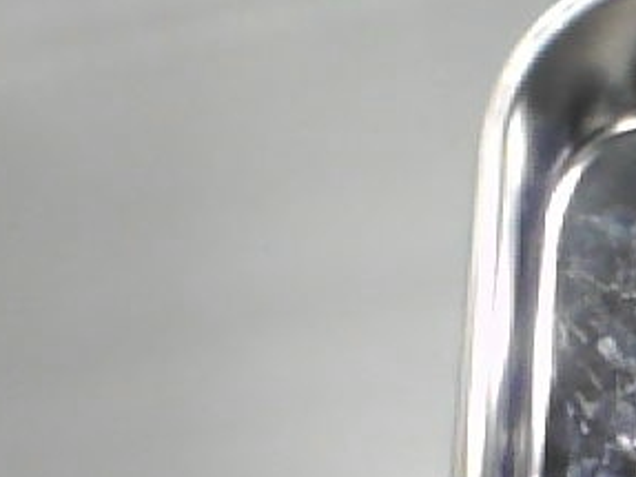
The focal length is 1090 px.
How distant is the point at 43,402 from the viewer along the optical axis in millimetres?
1541

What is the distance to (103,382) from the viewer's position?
1.553m

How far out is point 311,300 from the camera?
1596mm

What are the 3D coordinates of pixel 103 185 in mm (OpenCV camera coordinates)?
(-346, -85, 1845)

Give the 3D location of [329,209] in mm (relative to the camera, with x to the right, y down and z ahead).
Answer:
(18, -45, 1740)

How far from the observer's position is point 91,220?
1.798 metres

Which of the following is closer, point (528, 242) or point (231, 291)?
point (528, 242)

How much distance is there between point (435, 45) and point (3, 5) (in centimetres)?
84.9

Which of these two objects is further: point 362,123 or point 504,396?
point 362,123

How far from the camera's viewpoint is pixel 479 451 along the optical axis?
0.136m

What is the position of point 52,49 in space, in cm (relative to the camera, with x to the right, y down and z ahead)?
(-49.9, -35.6, 218.2)

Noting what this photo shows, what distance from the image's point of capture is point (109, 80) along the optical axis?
201.4 centimetres

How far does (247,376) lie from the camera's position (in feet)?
5.100

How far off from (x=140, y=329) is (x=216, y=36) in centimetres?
64.0

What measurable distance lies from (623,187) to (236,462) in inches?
51.63

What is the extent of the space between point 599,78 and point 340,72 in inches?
68.11

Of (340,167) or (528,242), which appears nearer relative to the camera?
(528,242)

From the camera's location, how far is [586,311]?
175mm

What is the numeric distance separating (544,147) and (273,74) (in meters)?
1.744

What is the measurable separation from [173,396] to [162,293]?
0.196 m

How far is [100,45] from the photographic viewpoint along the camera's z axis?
2135mm
